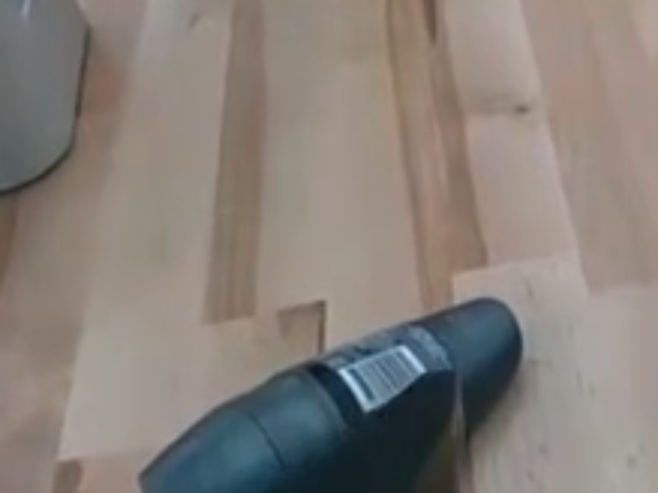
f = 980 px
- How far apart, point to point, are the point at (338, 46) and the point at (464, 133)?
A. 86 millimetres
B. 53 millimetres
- A
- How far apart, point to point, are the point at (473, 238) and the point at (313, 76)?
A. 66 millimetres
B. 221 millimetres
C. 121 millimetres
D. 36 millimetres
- C
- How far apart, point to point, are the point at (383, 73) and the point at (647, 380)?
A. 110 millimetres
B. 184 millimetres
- B
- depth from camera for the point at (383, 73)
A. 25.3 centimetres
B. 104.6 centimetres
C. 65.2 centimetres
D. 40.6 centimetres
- D
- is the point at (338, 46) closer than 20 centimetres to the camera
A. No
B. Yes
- A
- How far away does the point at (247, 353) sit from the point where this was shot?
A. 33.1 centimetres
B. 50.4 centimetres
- A
